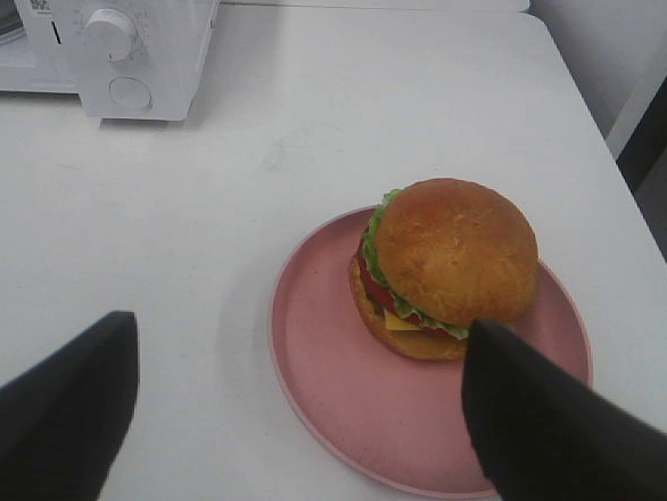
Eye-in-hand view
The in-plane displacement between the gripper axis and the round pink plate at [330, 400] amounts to 1.7 cm right and 16.0 cm down.
